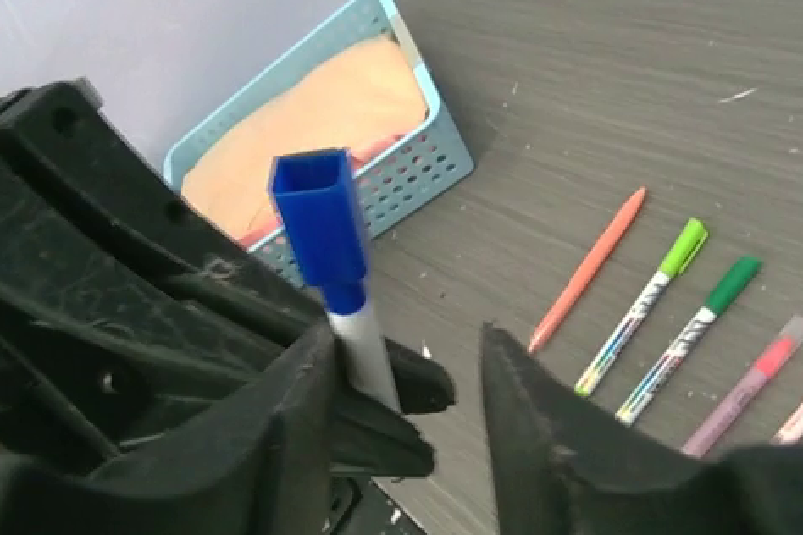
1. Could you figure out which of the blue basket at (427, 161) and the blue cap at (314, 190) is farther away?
The blue basket
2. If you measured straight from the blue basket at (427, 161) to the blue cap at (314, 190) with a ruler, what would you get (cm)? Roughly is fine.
42 centimeters
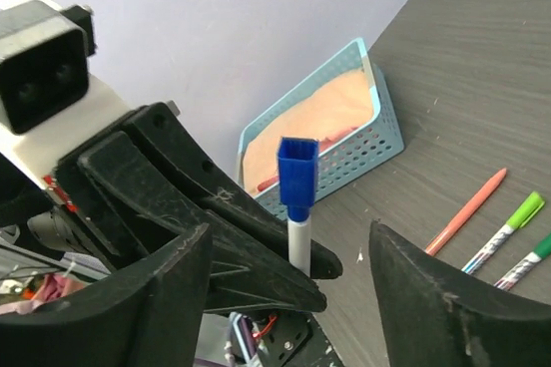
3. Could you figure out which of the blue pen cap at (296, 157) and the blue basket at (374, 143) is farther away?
The blue basket
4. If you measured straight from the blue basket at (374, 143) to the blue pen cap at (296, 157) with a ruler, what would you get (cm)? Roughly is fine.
41 centimeters
